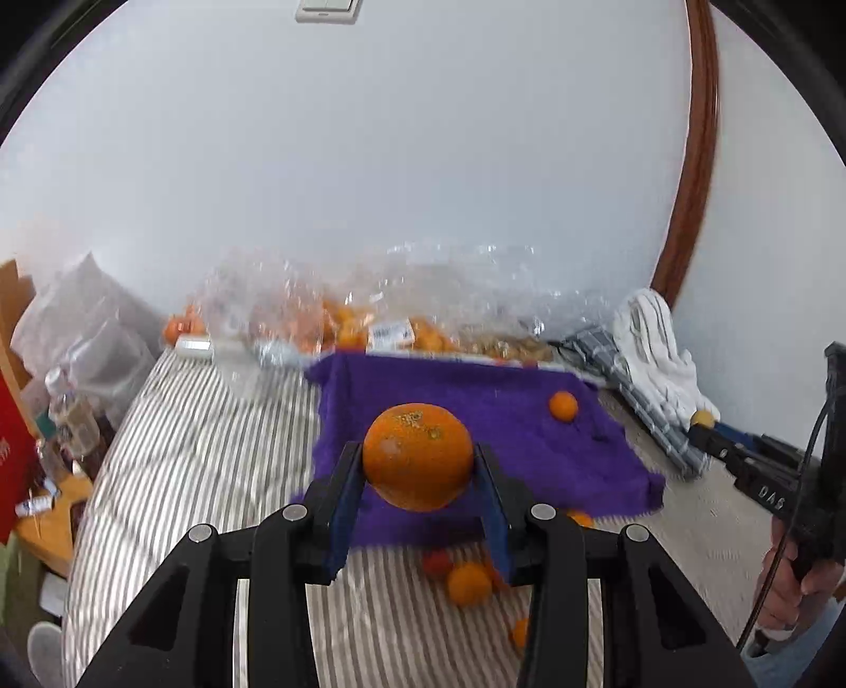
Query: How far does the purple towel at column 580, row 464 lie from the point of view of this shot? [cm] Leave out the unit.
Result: 32.4
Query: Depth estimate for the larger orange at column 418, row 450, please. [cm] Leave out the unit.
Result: 10.3
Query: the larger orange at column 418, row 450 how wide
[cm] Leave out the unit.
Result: 3.8
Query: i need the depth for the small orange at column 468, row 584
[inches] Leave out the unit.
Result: 7.2
